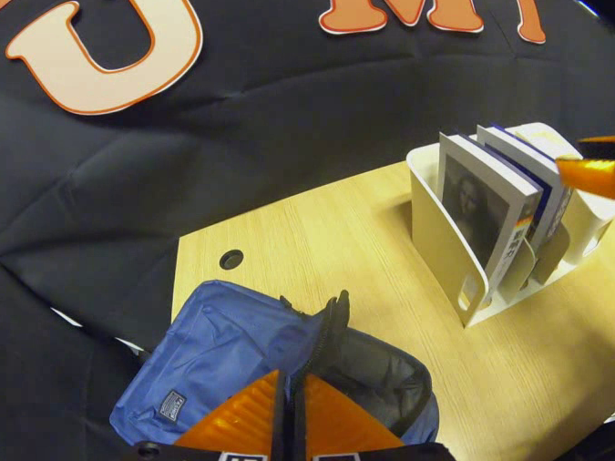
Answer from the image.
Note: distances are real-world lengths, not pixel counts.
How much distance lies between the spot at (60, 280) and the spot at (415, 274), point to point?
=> 82.3 cm
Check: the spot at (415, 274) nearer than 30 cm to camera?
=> nope
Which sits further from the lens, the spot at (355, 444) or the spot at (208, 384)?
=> the spot at (208, 384)
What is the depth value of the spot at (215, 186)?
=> 62.3 cm
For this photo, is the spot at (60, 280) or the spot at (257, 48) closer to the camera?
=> the spot at (257, 48)
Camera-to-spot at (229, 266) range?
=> 61.5 cm
